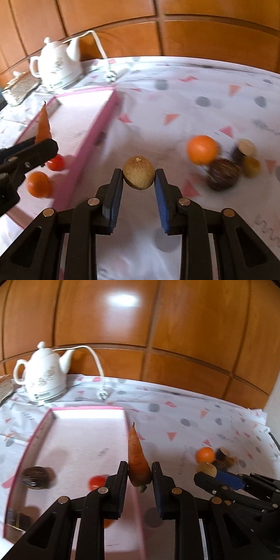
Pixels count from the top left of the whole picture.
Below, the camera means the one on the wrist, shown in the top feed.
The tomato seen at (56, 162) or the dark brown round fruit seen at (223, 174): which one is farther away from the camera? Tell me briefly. It would be the tomato.
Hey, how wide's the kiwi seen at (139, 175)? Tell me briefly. Maybe 2.8 cm.
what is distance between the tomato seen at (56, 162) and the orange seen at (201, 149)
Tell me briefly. My estimate is 20.1 cm.
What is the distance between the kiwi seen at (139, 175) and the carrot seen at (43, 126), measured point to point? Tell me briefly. It comes to 10.7 cm.
